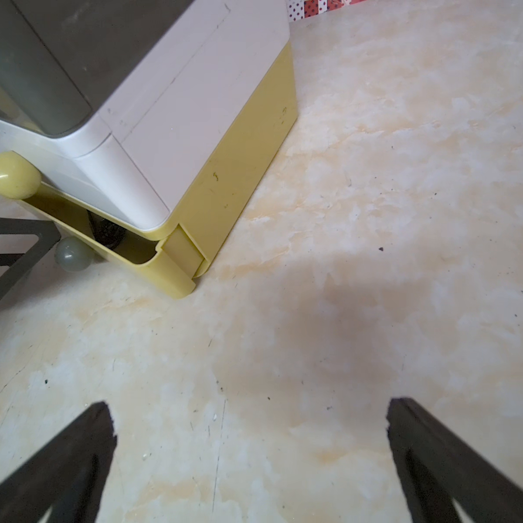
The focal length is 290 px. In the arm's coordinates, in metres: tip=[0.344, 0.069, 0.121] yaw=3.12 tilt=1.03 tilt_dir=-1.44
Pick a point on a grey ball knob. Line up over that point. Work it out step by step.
Grey ball knob: pixel (73, 255)
Going straight down, the gripper lands at: (290, 436)
Offset right in the image: about -0.175 m
Offset up in the image: about 0.124 m
Image right, in the arm's axes = (cos(yaw), sin(yaw)) = (cos(3.12), sin(3.12)) = (-1.000, 0.022)
Image up, in the arm's axes = (-sin(yaw), cos(yaw)) = (-0.022, -1.000)
Move = offset right * image right + offset up * image up = -0.175 * (-1.000, 0.022) + 0.124 * (-0.022, -1.000) = (0.172, -0.128) m
Goal = tip + move = (0.344, 0.069) + (0.172, -0.128) = (0.516, -0.059) m
Distance to move = sqrt(0.172^2 + (-0.128)^2) = 0.214 m
Lined up already (within 0.02 m)? 0.214 >= 0.02, so no
